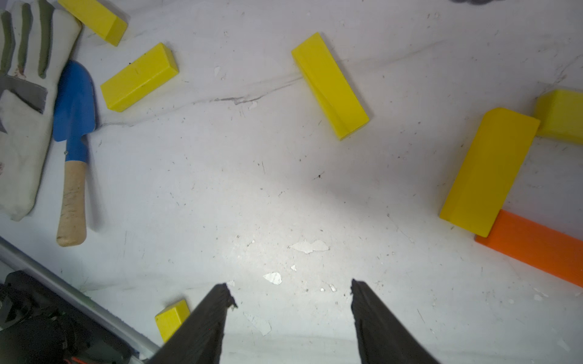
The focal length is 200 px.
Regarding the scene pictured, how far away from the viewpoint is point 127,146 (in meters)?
0.242

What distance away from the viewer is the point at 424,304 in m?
0.176

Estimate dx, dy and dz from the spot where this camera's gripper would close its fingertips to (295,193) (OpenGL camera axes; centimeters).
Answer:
(0.7, 3.8, -10.5)

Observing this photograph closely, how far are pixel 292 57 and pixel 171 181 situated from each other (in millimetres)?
179

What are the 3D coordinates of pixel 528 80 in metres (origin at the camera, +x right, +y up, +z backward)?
(0.196, 0.075, -0.166)

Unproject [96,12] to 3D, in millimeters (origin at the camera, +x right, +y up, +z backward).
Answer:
(-222, 180, -235)

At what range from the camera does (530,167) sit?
16.4 centimetres

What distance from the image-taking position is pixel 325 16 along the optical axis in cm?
20.1

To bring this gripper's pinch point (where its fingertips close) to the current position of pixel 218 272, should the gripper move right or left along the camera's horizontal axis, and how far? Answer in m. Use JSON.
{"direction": "left", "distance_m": 0.074}

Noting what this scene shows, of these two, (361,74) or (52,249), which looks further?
(52,249)

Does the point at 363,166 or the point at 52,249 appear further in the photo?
the point at 52,249

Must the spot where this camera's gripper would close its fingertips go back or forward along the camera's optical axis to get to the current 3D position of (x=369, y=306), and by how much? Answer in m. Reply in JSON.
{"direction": "back", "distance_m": 0.018}

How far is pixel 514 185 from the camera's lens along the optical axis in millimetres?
165

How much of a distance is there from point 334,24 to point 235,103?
0.400 ft

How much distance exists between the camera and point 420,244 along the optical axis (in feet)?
0.582

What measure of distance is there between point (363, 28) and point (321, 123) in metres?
0.092

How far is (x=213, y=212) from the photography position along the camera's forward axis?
0.712 ft

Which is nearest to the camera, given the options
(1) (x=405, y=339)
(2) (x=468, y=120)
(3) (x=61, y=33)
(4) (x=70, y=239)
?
(1) (x=405, y=339)

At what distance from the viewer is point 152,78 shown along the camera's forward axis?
0.733 feet

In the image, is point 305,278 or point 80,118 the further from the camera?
point 80,118

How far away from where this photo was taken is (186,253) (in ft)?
0.731

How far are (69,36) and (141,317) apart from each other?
0.332 metres

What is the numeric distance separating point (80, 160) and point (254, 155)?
0.217m

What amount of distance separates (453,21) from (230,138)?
0.228m

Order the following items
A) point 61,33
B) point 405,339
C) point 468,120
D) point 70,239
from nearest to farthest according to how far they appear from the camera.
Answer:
point 405,339
point 468,120
point 70,239
point 61,33

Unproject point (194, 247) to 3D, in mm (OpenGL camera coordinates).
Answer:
(-102, -69, -221)

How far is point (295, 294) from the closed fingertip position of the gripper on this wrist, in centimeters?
11.6
